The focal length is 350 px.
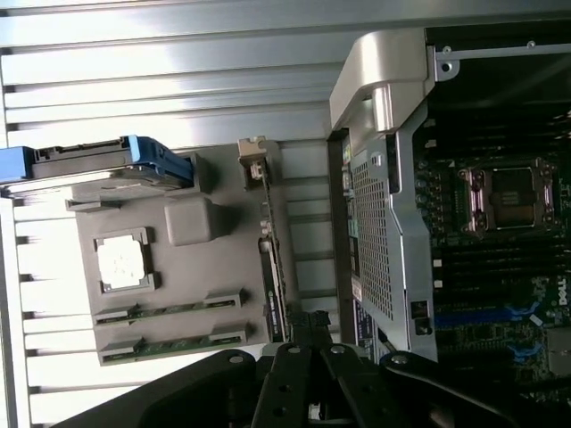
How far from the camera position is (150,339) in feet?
1.18

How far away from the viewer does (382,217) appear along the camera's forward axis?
0.23 m

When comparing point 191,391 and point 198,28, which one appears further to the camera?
point 198,28

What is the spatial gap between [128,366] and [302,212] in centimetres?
24.4

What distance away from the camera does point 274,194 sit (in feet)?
1.19

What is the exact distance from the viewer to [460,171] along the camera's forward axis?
35.2 centimetres

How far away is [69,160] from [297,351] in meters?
0.19

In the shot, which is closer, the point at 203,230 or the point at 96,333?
the point at 203,230

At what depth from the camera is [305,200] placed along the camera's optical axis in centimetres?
37.4

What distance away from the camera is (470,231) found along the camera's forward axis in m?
0.35

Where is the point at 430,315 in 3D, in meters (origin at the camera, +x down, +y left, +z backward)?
(0.057, -0.085, -0.204)

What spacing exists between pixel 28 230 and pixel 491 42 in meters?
0.44

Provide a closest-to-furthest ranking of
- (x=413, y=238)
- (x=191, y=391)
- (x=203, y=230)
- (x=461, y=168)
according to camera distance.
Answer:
(x=191, y=391), (x=413, y=238), (x=203, y=230), (x=461, y=168)

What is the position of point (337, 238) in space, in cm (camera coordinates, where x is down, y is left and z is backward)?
(2.0, -5.3, -35.3)

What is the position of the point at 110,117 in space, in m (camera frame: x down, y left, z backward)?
(-0.107, 0.183, -0.367)

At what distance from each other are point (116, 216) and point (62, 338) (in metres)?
0.14

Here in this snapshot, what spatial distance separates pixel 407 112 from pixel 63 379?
1.374ft

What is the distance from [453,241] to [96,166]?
324mm

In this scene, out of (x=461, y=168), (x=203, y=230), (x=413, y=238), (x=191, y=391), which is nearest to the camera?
(x=191, y=391)

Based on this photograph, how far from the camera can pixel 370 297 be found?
285mm

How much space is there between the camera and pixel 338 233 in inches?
13.89

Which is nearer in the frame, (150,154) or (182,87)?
(150,154)

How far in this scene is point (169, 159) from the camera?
260 millimetres
